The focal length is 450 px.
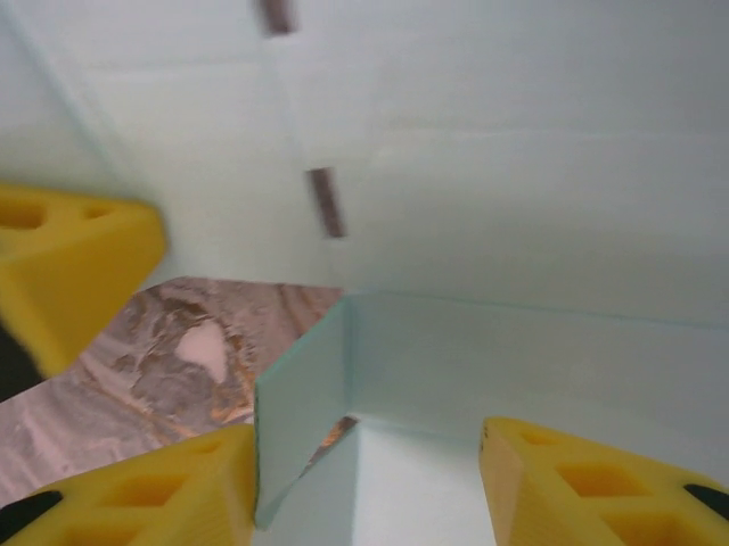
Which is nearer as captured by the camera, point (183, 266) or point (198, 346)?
point (183, 266)

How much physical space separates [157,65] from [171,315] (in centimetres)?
9.8

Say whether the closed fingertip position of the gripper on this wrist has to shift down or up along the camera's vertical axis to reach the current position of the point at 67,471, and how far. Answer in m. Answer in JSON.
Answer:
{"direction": "down", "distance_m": 0.038}

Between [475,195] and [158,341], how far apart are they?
0.12 m

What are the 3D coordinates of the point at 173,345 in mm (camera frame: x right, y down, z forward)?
(-67, 25, 155)

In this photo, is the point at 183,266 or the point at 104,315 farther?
the point at 183,266

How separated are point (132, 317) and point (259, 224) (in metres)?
0.09

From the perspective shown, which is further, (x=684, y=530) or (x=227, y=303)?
(x=227, y=303)

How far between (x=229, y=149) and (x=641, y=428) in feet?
0.39

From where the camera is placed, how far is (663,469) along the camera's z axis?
67 mm

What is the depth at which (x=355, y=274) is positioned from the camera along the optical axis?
0.11 m

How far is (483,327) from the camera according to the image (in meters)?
0.11

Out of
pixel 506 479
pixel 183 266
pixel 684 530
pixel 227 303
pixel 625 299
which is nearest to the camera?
pixel 684 530

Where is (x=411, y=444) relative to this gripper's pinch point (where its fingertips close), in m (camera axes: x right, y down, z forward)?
(0.012, 0.012, 0.030)

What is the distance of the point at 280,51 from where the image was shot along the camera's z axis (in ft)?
0.24

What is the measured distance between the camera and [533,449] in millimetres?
75

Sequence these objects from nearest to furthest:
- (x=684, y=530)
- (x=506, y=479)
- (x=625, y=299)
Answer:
(x=684, y=530) < (x=506, y=479) < (x=625, y=299)

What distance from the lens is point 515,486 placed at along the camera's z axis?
0.07 m

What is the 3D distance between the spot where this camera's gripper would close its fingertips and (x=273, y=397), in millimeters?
24

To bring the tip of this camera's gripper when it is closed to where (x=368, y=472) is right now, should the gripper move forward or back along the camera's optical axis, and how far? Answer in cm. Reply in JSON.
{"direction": "forward", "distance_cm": 3.3}

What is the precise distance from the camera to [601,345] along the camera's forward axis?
10.8 centimetres

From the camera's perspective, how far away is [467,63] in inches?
2.72

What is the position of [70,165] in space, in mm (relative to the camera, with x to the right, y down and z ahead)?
(-65, -24, 96)

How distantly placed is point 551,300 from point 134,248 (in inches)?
3.87

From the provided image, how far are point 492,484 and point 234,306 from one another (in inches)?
3.89

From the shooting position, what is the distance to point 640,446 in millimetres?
111

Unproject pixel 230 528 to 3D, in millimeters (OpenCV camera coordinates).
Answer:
(-23, 43, 75)
